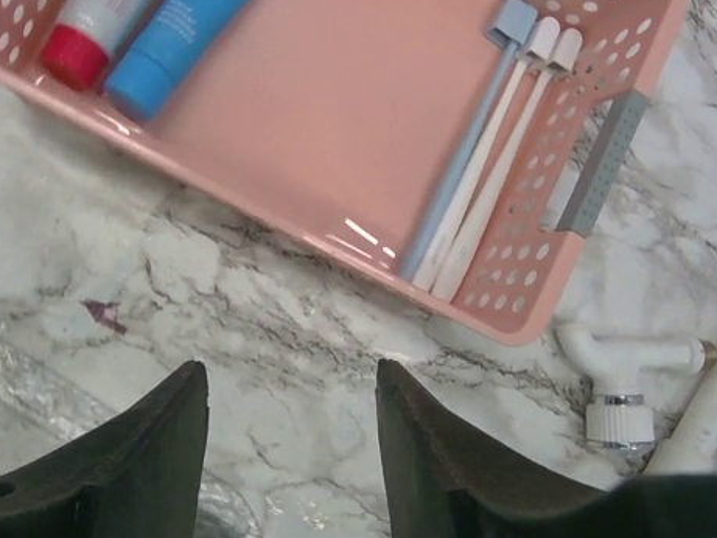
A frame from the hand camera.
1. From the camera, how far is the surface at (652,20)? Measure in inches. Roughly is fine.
about 13 in
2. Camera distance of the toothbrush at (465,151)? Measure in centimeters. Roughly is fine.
about 36 cm
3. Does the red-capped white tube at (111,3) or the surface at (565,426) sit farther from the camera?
the surface at (565,426)
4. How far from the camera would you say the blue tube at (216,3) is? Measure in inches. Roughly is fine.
about 12 in
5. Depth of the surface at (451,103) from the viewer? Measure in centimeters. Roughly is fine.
about 37 cm
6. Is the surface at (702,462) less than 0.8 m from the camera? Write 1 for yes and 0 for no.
1
